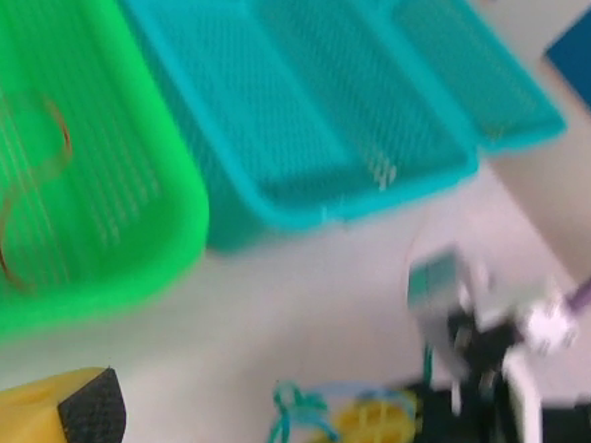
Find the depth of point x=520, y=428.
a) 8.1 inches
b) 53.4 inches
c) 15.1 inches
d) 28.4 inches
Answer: a)
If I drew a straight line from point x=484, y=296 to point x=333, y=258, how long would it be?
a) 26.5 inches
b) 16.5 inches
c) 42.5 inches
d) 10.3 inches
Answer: d)
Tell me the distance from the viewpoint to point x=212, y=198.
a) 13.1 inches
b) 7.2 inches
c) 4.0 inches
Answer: a)
